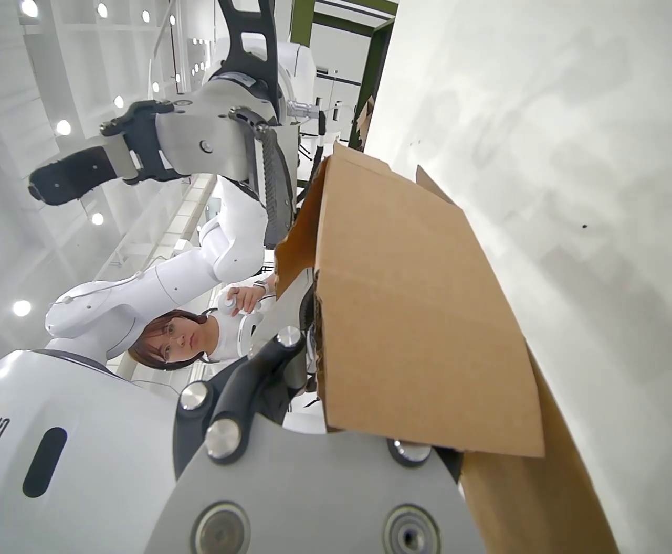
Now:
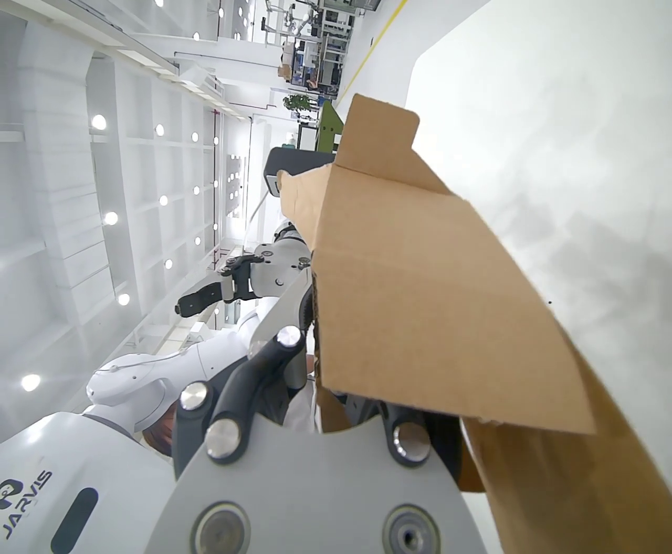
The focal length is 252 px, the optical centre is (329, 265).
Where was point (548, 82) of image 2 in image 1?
out of view
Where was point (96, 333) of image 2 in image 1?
[77, 255]
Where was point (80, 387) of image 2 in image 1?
hidden
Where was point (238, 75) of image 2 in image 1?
out of view
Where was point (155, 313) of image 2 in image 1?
[134, 232]
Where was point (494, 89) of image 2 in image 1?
out of view
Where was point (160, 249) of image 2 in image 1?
hidden
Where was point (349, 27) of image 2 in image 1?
out of view
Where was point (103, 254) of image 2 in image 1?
hidden
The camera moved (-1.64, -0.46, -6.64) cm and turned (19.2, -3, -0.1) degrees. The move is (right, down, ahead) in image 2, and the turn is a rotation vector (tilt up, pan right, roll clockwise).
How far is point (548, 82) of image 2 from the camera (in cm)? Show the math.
In image 1: out of view, so can't triangulate
Estimated depth ~ 21.3 cm
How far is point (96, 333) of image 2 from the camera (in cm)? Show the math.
In image 1: (77, 255)
Lens distortion: too large to triangulate
Estimated depth ~ 367.9 cm
